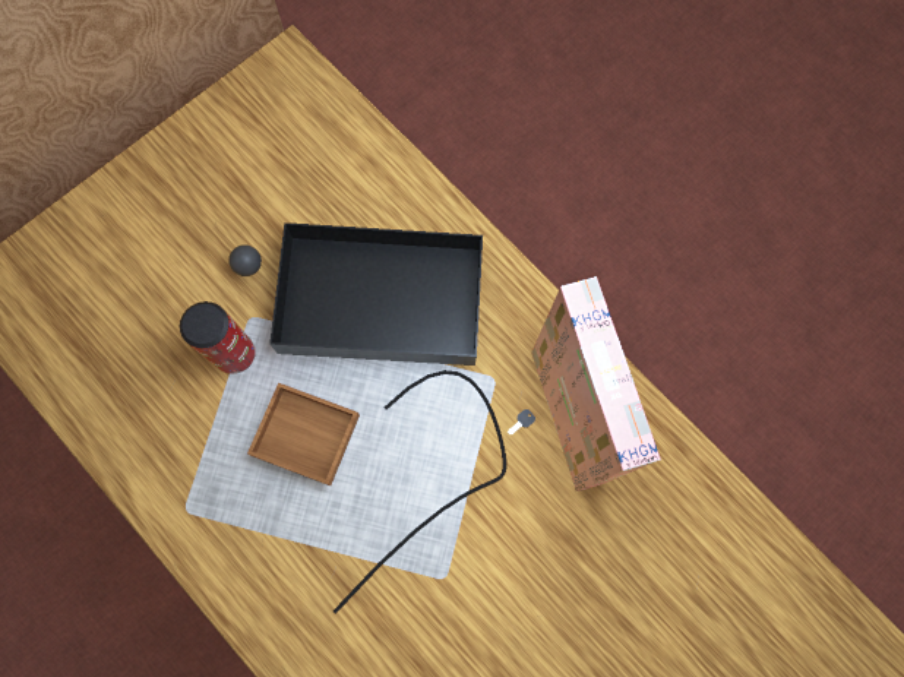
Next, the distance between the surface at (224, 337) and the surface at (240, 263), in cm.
Around 15.2 cm
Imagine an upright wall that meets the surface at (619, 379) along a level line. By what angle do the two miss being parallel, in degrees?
Around 90°
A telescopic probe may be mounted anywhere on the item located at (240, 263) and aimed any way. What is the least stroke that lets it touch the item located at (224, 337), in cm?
Around 7.0 cm
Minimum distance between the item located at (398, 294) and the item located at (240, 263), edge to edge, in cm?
Around 3.0 cm
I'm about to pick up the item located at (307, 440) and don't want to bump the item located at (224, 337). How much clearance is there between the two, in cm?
Around 4.7 cm
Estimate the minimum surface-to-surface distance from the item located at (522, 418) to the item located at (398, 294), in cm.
Around 8.1 cm
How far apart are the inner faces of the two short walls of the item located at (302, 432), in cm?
Around 9.4 cm
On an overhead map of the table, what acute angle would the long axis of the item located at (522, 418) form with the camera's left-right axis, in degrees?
Around 40°
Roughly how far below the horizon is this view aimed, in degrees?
Around 75°
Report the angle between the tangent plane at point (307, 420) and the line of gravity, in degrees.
Around 90°
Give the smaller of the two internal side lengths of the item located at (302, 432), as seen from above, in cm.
Around 8.2 cm
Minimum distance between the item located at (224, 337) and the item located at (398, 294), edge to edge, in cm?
Around 2.7 cm
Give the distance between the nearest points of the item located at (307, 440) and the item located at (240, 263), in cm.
Around 14.6 cm
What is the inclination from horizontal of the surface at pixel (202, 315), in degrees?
Around 0°
